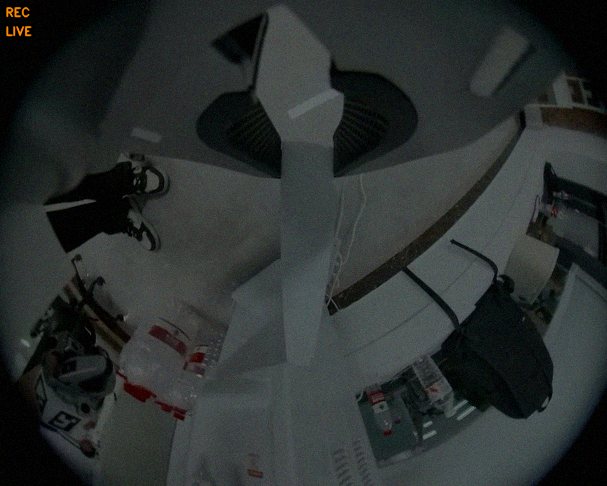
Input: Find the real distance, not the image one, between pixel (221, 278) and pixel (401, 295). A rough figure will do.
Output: 74cm
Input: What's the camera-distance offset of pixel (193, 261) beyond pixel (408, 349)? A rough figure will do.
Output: 18cm
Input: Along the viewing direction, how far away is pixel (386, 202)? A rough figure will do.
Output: 51cm
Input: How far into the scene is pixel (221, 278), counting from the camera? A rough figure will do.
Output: 55cm
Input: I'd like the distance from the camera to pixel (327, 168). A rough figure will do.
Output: 10cm
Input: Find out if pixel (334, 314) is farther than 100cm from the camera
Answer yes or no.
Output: no
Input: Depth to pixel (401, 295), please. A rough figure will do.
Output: 47cm
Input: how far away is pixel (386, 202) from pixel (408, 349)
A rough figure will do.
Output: 53cm
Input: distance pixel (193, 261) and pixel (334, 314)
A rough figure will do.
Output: 65cm
